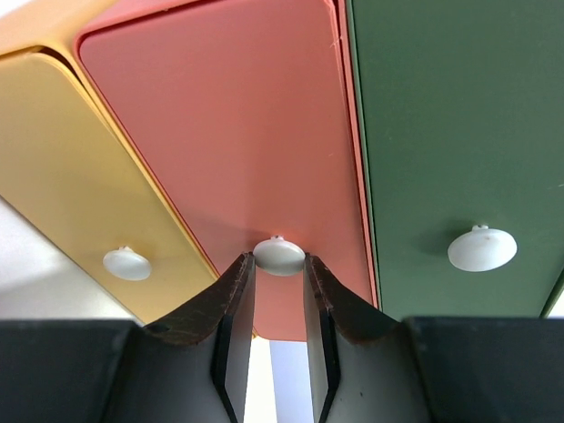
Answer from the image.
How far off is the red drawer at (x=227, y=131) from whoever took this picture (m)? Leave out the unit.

0.103

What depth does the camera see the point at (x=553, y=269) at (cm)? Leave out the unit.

13.3

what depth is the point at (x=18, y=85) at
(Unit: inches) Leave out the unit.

3.9

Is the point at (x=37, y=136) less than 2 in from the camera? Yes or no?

no

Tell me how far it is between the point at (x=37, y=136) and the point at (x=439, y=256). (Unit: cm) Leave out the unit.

14.5

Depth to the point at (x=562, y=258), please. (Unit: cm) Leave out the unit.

12.8

